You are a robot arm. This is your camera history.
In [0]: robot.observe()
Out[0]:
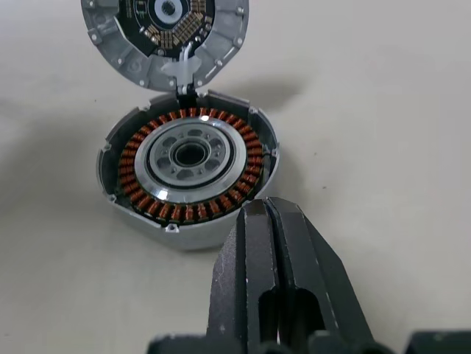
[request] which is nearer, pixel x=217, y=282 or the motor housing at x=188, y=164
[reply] pixel x=217, y=282
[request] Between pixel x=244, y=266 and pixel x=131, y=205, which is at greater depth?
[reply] pixel x=131, y=205
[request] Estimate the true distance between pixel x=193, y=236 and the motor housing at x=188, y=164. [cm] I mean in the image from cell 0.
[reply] 4.0 centimetres
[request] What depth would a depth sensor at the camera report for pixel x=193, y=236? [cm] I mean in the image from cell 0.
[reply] 13.3 centimetres
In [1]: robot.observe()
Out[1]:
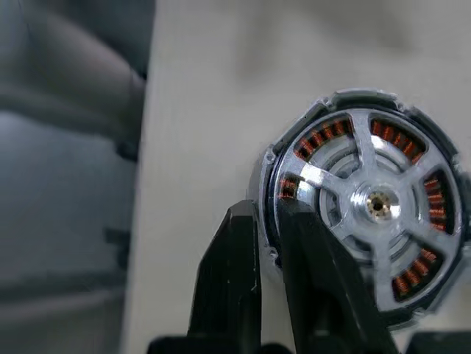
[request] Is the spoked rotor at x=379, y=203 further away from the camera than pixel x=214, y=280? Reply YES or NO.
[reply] YES
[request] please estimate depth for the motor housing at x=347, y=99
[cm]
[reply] 11.3 centimetres
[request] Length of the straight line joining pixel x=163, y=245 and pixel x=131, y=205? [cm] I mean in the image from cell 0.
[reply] 2.9 centimetres
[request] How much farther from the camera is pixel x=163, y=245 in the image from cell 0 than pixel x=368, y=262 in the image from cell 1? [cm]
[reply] 5.5 centimetres
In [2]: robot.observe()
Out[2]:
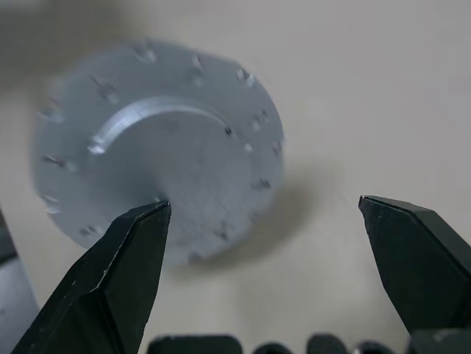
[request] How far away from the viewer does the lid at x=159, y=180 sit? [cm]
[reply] 10.7 centimetres
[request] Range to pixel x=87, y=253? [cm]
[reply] 6.6 centimetres
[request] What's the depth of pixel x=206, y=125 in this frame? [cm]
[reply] 10.2 centimetres
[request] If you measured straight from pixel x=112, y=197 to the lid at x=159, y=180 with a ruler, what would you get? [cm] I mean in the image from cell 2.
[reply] 1.8 centimetres
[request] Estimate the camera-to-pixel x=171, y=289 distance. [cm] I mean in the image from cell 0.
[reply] 14.2 centimetres
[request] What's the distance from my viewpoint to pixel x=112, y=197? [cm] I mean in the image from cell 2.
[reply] 10.4 centimetres
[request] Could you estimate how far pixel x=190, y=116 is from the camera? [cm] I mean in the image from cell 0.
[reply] 17.4 centimetres
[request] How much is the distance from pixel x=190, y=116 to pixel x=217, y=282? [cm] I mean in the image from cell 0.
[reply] 12.5 centimetres
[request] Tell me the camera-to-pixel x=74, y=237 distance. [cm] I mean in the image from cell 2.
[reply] 10.5 centimetres
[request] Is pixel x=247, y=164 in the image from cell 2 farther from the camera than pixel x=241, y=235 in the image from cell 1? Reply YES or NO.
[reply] YES
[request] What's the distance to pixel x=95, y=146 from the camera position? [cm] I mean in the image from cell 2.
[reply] 9.9 centimetres
